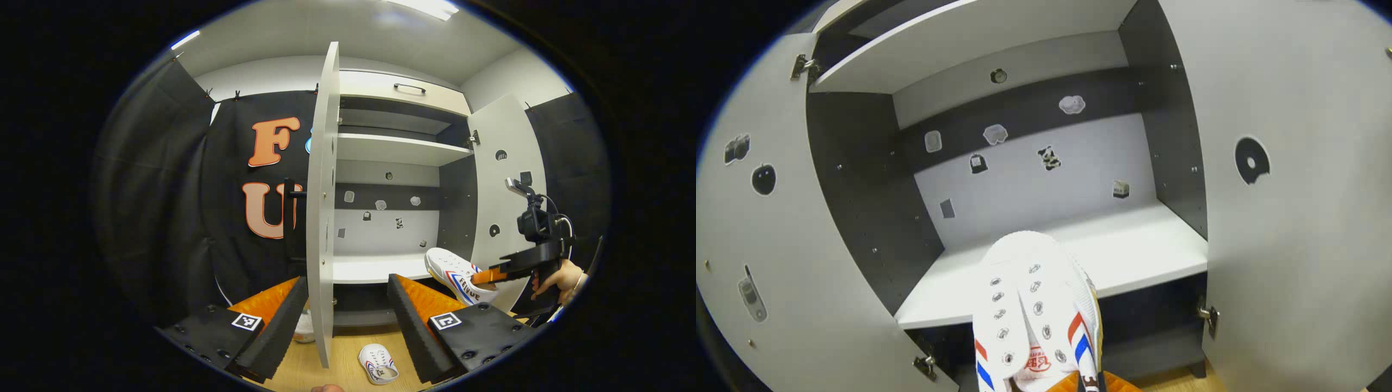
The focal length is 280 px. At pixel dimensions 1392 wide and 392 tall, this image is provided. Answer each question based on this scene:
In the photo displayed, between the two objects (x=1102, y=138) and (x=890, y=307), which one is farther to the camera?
(x=1102, y=138)

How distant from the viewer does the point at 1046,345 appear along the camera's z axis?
0.133m

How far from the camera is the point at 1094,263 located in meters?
0.422

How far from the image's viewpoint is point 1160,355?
403mm

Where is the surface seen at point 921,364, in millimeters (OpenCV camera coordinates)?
(-248, 332, 389)

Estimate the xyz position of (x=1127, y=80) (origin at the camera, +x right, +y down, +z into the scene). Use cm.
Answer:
(17.1, -30.5, 55.7)

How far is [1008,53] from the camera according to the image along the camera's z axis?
54.4 centimetres

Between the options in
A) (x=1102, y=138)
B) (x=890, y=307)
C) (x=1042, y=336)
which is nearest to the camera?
(x=1042, y=336)

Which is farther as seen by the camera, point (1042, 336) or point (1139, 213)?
point (1139, 213)

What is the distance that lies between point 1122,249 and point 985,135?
401mm

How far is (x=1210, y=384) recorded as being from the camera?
0.361 metres

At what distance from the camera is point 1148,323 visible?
1.620 ft

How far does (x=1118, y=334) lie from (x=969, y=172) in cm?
52.2

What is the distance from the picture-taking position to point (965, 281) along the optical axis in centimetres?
49.9

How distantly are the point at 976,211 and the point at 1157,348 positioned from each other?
53.0cm

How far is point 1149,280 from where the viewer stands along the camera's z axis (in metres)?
0.348

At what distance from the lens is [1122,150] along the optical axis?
615mm

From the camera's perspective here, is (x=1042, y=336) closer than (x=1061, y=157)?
Yes

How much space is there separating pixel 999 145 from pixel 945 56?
266 mm

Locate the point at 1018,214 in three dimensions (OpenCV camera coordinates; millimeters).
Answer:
(-62, 50, 662)

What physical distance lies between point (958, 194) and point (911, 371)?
1.445ft

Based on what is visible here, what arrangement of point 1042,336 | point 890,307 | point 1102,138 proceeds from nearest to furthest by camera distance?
point 1042,336, point 890,307, point 1102,138
